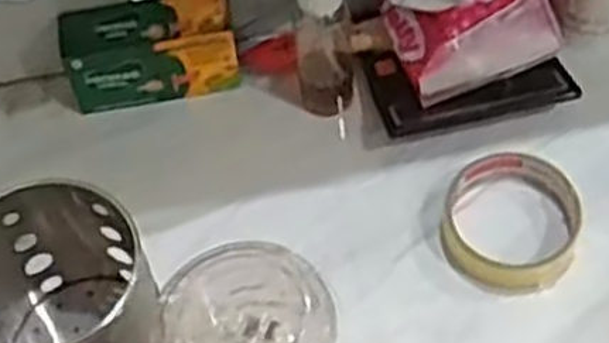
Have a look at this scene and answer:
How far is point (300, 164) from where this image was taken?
74.5 cm

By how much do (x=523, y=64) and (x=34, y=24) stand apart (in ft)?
1.083

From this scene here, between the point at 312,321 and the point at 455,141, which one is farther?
the point at 455,141

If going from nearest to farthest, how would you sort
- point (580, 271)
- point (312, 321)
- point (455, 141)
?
point (312, 321)
point (580, 271)
point (455, 141)

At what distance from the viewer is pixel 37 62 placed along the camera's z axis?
28.92 inches

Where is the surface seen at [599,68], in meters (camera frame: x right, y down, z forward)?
(0.199, -0.069, 0.701)

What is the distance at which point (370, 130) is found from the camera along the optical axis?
703 millimetres

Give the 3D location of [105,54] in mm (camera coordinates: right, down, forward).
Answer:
(-131, -77, 685)

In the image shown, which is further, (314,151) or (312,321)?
(314,151)

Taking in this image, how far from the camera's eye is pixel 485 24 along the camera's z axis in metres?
0.658

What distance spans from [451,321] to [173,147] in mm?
240

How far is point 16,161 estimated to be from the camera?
725 millimetres

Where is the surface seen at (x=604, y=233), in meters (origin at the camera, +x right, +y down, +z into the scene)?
(0.186, 0.039, 0.647)

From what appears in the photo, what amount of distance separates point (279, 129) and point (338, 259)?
0.126 meters

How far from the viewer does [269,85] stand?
734 mm

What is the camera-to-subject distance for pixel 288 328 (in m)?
0.491

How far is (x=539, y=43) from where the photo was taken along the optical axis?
0.664 metres

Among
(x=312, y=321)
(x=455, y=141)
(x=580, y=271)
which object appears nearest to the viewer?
(x=312, y=321)

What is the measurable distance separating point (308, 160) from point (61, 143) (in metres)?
0.174

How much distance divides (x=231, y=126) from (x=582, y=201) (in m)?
0.248

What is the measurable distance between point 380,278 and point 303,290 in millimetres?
161

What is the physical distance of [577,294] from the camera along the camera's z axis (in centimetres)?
62.7

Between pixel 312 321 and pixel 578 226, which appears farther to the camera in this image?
pixel 578 226
